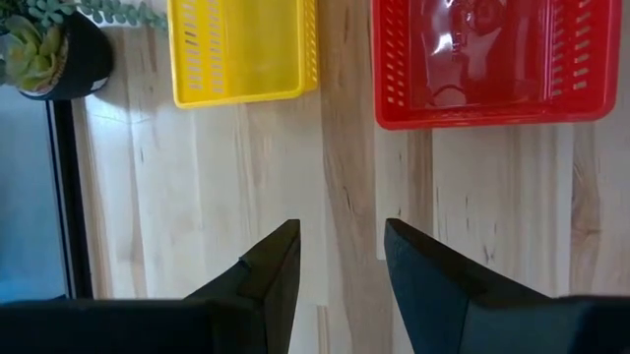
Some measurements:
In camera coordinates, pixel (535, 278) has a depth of 0.23 metres.
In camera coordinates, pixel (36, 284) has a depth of 0.42 metres.
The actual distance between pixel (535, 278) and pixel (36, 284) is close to 0.57 metres.
